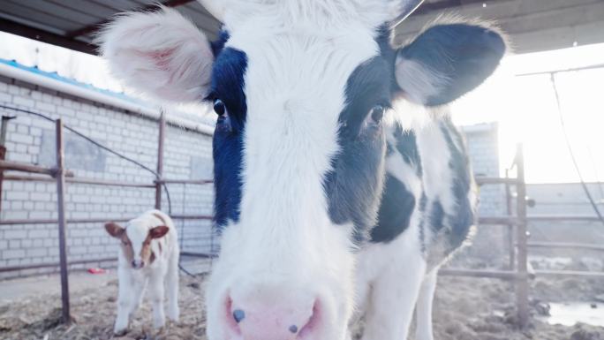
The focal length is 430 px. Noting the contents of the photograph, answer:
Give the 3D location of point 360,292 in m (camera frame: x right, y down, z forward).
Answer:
(0.27, 0.57, 2.03)

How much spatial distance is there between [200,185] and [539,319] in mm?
8928

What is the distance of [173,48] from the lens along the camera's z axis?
6.49 feet

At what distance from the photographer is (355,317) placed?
2.16m

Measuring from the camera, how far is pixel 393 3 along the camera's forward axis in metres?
1.78

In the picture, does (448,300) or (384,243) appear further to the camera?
(448,300)

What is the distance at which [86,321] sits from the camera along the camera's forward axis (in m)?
4.66

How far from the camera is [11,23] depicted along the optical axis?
11.8 ft

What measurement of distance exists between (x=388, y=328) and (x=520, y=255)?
10.5 ft

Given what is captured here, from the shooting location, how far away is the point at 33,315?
479cm

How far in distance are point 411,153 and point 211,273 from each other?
48.2 inches

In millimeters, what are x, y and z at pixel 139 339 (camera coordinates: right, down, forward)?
(-1556, 1628, 4152)

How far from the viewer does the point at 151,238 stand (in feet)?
16.0

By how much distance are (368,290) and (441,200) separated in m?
1.05

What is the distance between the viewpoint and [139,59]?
2041mm

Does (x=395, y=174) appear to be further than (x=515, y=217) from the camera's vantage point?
No

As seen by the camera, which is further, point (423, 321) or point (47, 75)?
point (47, 75)

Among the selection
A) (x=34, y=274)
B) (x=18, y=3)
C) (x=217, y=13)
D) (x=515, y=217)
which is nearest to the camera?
(x=217, y=13)

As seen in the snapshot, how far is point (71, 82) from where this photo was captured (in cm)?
867

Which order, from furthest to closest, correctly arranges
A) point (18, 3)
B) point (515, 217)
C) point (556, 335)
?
1. point (515, 217)
2. point (556, 335)
3. point (18, 3)

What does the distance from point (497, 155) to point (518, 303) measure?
9235 mm

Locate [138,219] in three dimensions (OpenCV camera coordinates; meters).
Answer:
(-1.95, 0.59, 5.14)

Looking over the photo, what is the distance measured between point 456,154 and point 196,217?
4490mm
